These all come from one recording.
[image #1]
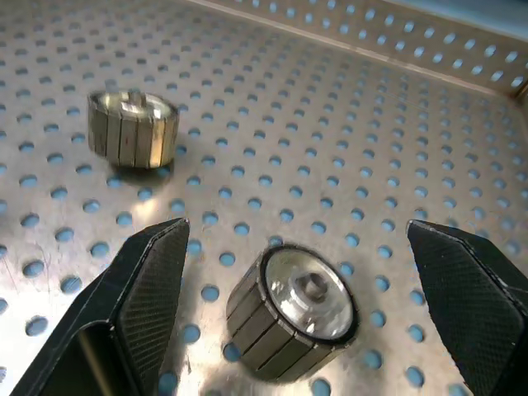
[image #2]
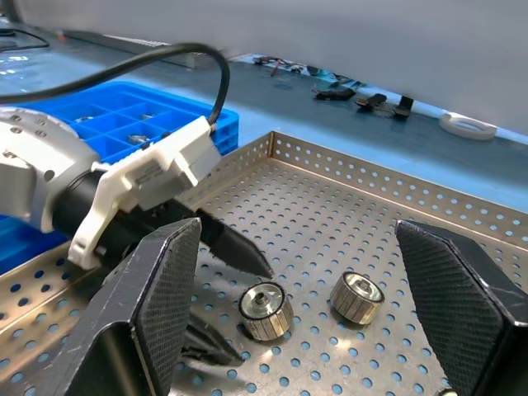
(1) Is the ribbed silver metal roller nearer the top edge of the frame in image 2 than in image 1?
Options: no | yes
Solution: no
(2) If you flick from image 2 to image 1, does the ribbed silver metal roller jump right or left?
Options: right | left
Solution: left
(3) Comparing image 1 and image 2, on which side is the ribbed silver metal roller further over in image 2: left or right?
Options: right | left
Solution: right
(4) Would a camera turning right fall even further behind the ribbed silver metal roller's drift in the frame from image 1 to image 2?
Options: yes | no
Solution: no
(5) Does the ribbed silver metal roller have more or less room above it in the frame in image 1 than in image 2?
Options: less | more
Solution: less
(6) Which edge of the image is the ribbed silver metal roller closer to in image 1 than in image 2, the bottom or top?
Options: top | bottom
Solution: top
